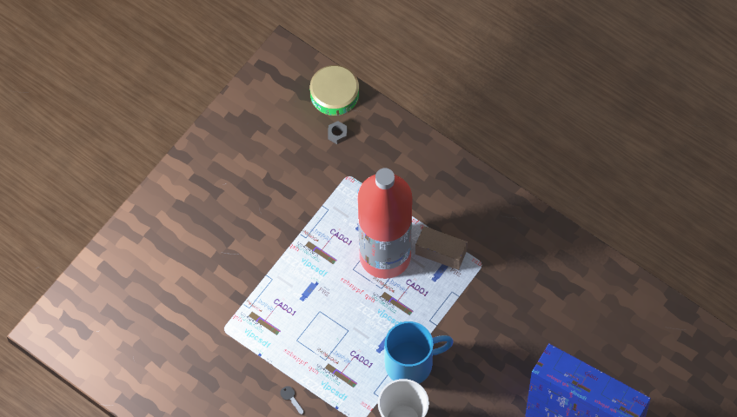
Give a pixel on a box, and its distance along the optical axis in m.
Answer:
(441,248), 4.183 m

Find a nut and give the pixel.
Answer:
[337,138]

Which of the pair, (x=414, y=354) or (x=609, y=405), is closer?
(x=609, y=405)

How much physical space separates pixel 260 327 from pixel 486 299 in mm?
382

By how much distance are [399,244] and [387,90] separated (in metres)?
1.193

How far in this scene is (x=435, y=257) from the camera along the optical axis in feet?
13.784

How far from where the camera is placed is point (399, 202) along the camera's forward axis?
13.063ft

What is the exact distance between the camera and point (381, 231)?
4029 mm

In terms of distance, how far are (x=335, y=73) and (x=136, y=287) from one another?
51.2 centimetres

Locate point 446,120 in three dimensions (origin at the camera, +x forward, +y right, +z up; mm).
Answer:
(5214, 163, 185)

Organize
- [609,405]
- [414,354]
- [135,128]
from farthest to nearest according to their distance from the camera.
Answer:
[135,128] → [414,354] → [609,405]

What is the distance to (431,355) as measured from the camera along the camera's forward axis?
4.071m

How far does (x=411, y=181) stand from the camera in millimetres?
4281

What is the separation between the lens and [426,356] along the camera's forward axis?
163.10 inches

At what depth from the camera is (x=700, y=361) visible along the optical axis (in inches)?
162.99

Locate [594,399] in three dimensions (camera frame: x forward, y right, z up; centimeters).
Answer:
(389.5, 35.4, -29.8)

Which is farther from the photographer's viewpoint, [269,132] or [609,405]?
[269,132]

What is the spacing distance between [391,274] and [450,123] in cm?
106.8

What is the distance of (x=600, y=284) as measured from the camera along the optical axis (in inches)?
165.32
